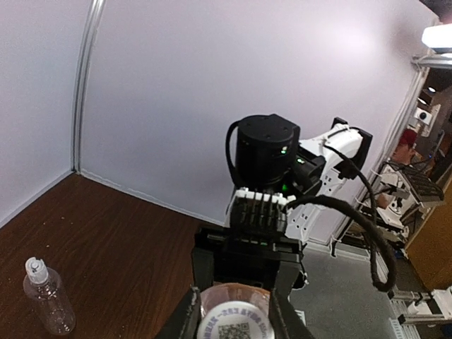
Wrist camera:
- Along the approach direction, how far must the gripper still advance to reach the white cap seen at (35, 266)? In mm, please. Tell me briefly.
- 99 mm or so.
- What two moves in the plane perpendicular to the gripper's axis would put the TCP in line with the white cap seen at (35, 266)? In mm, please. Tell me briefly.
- Move the gripper 278 mm left and 126 mm down.
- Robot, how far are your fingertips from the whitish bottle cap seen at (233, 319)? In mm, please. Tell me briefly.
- My estimate: 12 mm.
